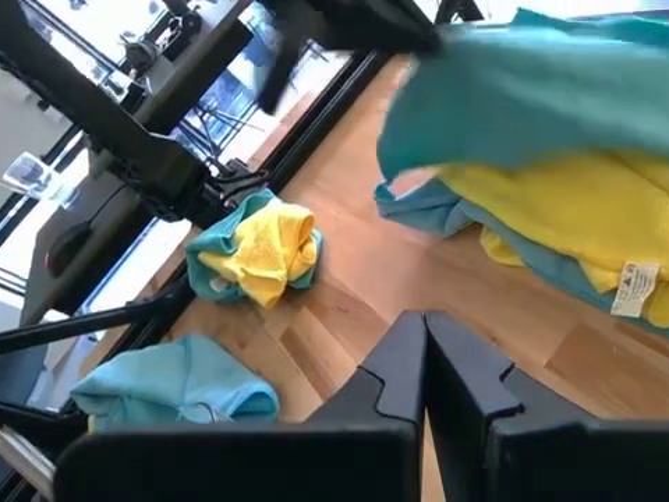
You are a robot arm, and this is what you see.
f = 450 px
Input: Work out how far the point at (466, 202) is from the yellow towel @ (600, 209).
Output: Looks like 0.108 m.
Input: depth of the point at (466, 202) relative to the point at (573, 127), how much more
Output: The point at (466, 202) sits 0.097 m further back.
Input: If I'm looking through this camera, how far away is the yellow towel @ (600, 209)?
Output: Roughly 0.263 m.
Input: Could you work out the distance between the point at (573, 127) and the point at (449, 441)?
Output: Straight line: 0.241 m.
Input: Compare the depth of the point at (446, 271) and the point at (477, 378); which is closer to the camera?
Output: The point at (477, 378) is in front.
